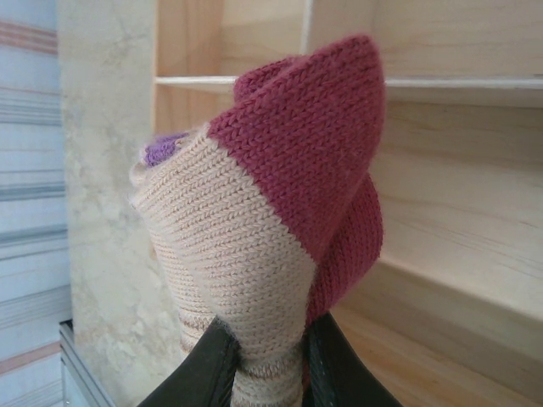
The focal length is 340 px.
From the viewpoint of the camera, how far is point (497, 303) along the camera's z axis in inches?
5.10

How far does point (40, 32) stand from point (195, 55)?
0.42 meters

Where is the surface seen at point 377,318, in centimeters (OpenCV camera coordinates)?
(5.3, 5.8, 16.5)

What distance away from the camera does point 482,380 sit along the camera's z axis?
5.26 inches

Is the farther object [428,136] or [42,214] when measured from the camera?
[42,214]

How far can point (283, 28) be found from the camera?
18.4 centimetres

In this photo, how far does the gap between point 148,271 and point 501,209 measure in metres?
0.31

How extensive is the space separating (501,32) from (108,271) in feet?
1.42

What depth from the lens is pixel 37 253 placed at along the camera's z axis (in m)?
0.54

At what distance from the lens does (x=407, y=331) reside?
15.5cm

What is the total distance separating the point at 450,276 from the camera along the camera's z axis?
0.14 m

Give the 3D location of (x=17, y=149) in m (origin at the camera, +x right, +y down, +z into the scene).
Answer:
(-0.369, -0.076, 0.484)

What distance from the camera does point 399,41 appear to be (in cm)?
14.3

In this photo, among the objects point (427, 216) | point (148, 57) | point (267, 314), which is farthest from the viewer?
point (148, 57)

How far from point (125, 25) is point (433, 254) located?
0.33 meters

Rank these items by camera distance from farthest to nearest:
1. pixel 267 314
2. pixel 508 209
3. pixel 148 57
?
pixel 148 57 > pixel 508 209 > pixel 267 314

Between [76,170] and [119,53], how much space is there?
196mm

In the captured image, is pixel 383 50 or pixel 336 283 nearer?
pixel 336 283

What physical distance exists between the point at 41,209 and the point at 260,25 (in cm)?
50.1

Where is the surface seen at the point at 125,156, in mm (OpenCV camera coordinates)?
(-150, -47, 345)

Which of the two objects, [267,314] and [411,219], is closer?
[267,314]

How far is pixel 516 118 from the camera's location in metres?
0.12

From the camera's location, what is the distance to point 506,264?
12.6 cm
